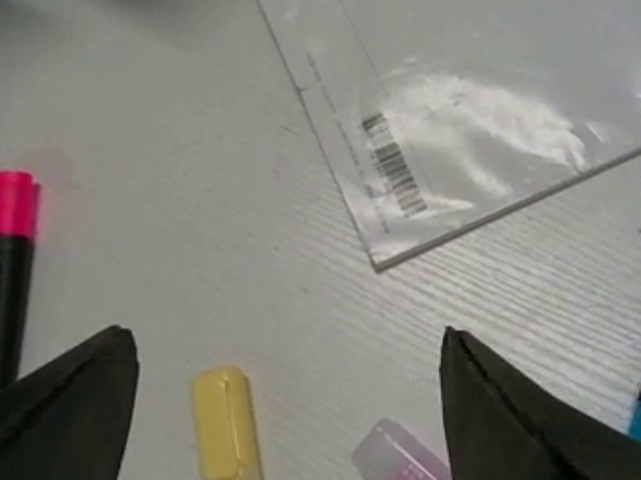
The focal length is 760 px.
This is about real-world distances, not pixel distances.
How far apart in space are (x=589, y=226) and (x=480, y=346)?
192mm

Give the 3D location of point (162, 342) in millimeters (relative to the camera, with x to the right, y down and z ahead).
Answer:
(-70, 46, 336)

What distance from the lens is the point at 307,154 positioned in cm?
34.7

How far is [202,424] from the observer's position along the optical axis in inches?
12.02

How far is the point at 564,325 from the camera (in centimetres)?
29.7

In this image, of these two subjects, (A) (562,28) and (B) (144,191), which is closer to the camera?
(A) (562,28)

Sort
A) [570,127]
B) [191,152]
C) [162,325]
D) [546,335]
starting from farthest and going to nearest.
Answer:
[191,152] → [162,325] → [570,127] → [546,335]

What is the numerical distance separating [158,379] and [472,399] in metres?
0.233

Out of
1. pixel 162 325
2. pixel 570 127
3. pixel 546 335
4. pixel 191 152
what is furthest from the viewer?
pixel 191 152

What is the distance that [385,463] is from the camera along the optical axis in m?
0.289

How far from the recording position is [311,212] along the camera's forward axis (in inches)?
13.30

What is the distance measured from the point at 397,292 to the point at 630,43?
0.470 feet

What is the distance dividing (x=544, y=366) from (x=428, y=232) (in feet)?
0.235

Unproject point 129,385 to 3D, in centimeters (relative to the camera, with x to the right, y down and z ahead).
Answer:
(-3.7, 2.8, 14.5)

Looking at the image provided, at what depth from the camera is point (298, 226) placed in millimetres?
337

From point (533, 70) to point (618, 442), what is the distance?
263 mm

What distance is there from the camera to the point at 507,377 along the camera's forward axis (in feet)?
0.378

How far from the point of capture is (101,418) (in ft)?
0.415

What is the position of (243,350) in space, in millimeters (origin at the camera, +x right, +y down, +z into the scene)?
(-33, 48, 326)

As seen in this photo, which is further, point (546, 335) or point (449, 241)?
point (449, 241)

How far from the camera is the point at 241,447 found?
300 mm

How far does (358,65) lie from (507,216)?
98 mm

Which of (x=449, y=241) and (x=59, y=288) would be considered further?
(x=59, y=288)
